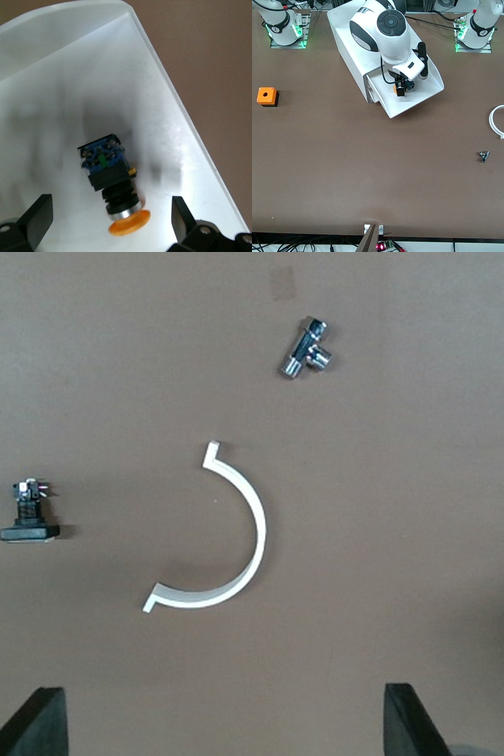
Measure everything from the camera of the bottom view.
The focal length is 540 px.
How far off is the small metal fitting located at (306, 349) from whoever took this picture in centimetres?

About 50.9 centimetres

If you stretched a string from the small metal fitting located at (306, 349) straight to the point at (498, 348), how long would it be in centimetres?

About 18.8 centimetres

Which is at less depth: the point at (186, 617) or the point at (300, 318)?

The point at (300, 318)

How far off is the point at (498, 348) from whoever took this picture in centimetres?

About 51.2 centimetres

